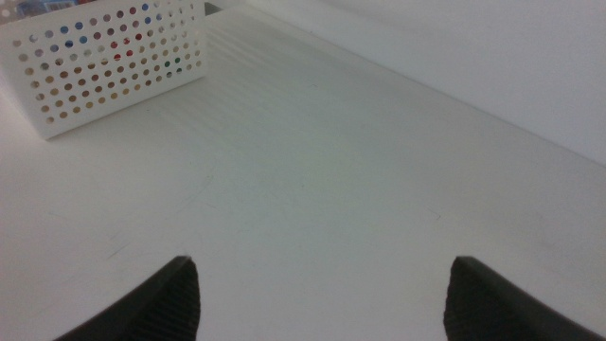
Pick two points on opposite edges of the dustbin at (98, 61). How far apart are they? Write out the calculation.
Real size ≈ 24.5 cm
Opposite edges: (11, 85), (203, 34)
Size in the image = √((203 − 11)² + (85 − 34)²) = 199 px
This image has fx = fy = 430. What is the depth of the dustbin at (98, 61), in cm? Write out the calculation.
Distance = focal length × real size / size in the image = 430 × 24.5 / 199 = 52.9 cm
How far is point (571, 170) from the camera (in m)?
0.508
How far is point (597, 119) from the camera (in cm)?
50.6
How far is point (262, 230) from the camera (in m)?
0.438
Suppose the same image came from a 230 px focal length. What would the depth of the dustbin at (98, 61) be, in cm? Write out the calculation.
Distance = focal length × real size / size in the image = 230 × 24.5 / 199 = 28.3 cm
